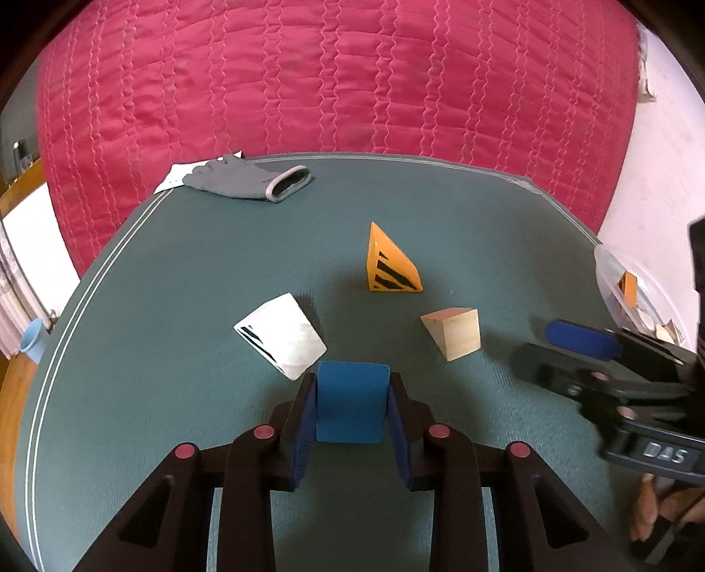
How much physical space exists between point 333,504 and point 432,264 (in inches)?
7.72

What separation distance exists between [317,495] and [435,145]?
58.3 centimetres

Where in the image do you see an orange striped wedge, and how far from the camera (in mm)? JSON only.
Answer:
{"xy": [389, 266], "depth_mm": 181}

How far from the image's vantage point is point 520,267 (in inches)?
9.44

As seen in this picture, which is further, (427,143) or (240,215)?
(427,143)

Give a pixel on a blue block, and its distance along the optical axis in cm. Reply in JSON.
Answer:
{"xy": [351, 403], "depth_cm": 10.9}

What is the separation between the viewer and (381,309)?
187mm

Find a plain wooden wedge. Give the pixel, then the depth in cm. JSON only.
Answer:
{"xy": [453, 332], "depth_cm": 15.9}

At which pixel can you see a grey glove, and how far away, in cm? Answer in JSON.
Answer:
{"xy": [246, 181], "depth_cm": 29.4}

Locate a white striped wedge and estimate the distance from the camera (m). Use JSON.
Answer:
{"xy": [282, 337], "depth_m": 0.143}

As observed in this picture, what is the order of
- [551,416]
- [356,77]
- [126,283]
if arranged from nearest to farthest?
[551,416] → [126,283] → [356,77]

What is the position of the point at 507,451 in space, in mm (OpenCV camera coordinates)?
(47, 43, 65)

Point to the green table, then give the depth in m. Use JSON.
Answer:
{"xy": [176, 308], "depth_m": 0.174}

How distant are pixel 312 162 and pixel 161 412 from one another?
0.410 meters

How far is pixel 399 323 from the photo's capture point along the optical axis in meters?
0.179

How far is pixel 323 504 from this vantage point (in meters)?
0.102

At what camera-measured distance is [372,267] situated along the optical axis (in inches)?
7.15

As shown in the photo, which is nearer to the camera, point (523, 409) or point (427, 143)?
point (523, 409)

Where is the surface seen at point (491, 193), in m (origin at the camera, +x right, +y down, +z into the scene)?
(0.226, -0.190, 0.375)

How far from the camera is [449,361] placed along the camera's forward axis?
0.161 m

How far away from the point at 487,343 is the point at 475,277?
0.236 ft

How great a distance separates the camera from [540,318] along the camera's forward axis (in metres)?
0.192

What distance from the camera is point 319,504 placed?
102 millimetres
